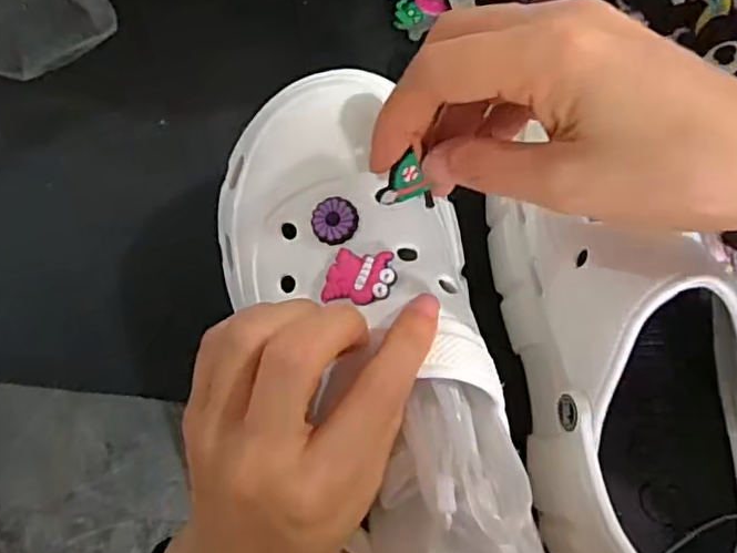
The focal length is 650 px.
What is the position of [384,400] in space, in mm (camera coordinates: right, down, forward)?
(5, 43, 224)

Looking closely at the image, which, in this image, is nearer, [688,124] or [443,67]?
[688,124]

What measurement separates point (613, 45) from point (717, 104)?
0.113 ft

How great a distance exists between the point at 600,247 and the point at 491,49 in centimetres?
10.3

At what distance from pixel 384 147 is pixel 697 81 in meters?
0.104

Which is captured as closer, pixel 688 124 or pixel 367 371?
pixel 688 124

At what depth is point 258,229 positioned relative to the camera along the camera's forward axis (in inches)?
11.08

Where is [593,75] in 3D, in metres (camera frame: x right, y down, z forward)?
(0.066, -0.059, 0.191)

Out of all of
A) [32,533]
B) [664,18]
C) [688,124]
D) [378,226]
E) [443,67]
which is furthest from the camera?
[32,533]

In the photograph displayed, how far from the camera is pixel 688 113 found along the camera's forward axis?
188 millimetres

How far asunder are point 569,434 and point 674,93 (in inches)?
5.70

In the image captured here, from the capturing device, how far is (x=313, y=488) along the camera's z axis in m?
0.215

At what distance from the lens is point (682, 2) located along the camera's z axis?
15.96 inches

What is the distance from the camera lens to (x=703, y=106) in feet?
0.620

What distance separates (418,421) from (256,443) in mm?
70

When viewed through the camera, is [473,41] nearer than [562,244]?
Yes

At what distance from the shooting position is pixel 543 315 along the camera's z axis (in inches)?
11.87

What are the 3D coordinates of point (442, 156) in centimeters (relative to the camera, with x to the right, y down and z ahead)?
(2.8, -4.4, 24.0)

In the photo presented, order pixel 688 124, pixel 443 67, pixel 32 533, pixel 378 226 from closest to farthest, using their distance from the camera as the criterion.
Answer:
1. pixel 688 124
2. pixel 443 67
3. pixel 378 226
4. pixel 32 533

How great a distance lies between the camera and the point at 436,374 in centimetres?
24.0

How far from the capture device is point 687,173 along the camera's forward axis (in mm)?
190

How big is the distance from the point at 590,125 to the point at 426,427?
128mm

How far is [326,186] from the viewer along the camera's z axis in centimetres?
26.9
